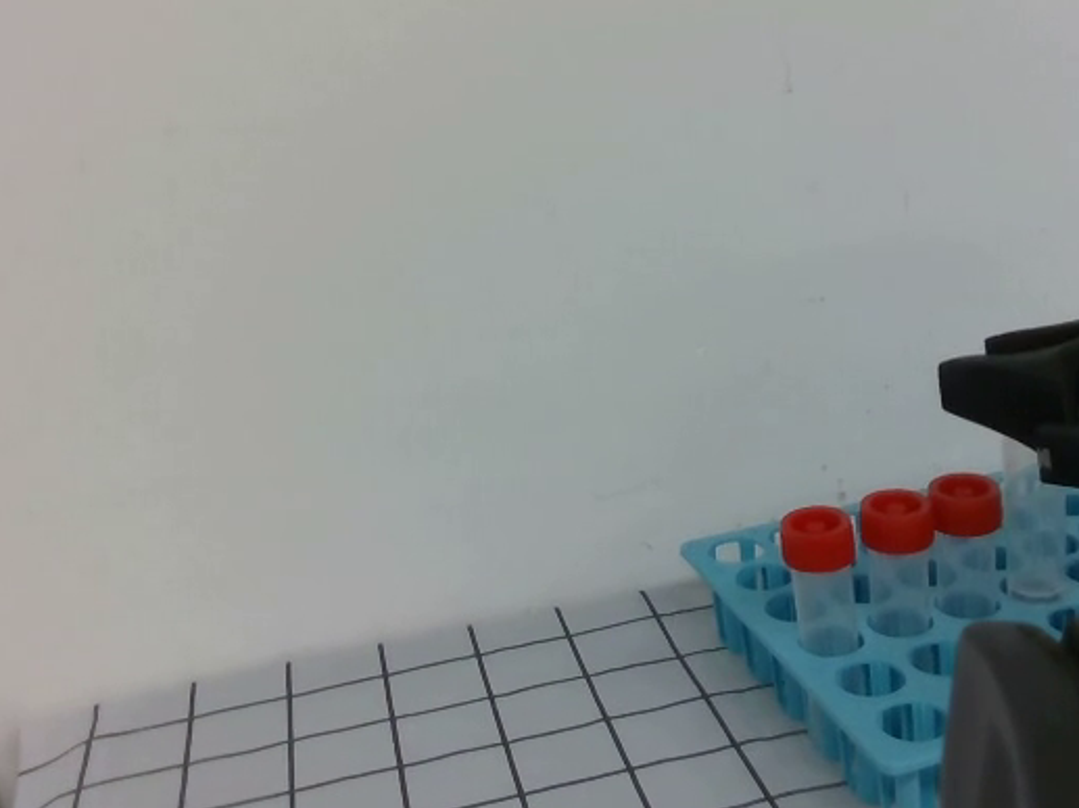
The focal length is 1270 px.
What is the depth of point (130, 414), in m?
0.59
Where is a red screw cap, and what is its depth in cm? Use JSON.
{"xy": [814, 533], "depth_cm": 51.0}
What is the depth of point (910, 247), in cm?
66.3
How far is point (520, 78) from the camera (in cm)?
59.6
